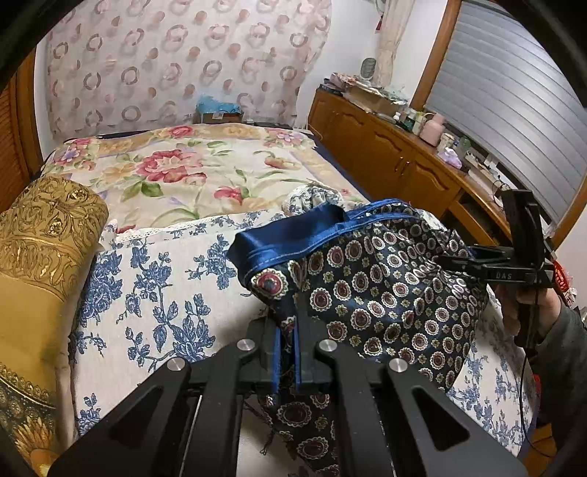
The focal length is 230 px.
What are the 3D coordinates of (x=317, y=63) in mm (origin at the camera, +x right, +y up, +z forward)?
(269, 1615, 1500)

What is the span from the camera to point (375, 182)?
4.744ft

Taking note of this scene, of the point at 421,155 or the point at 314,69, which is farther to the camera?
the point at 314,69

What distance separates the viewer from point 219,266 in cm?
18.2

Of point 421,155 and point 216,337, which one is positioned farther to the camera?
point 421,155

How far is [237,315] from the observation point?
15.8 cm

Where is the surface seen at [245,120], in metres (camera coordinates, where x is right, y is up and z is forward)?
(-0.351, 1.052, 1.660)

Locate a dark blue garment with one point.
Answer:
(382, 294)

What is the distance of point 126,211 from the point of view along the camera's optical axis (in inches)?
21.51

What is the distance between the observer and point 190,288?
161mm

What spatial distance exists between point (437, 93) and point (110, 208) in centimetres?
213.6

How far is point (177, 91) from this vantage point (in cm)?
126.3

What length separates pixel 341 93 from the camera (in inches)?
59.75

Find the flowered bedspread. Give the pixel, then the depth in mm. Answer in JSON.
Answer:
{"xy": [191, 173], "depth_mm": 742}

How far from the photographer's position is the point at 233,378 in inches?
2.41

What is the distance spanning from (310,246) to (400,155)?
1407mm

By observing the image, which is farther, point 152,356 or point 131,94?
point 131,94

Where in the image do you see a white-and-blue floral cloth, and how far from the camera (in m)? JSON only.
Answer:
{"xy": [161, 294], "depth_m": 0.151}

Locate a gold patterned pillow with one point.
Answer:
(40, 250)

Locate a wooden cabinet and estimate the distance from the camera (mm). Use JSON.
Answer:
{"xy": [396, 161], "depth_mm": 1243}

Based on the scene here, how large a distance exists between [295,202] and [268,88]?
143.2 cm

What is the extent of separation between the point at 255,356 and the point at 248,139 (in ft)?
3.681
